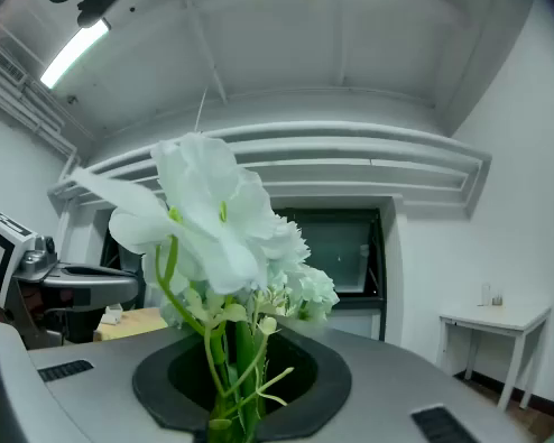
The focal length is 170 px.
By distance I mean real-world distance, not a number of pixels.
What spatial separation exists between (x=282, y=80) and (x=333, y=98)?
608mm

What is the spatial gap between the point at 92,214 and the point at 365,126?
304.2cm

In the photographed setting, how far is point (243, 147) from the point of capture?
46.69 inches

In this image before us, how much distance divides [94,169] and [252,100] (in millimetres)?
1872

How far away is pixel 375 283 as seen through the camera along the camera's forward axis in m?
1.504

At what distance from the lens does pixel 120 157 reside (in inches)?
41.12

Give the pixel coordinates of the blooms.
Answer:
(217, 214)

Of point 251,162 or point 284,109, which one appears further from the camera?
point 284,109

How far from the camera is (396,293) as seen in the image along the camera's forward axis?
1.185 m

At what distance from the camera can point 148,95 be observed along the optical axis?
145.8cm

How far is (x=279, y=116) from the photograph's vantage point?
1624 millimetres

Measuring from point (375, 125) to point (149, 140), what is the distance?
7.509 ft

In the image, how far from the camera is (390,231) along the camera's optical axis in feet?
4.496

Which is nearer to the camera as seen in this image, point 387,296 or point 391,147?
point 391,147

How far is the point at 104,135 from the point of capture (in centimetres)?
171.6

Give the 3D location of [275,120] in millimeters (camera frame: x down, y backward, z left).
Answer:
(-1034, -1611, -9)

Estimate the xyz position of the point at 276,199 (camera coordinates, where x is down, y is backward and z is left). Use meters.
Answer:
(-0.193, -1.460, 0.003)

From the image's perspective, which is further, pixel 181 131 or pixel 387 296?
pixel 181 131
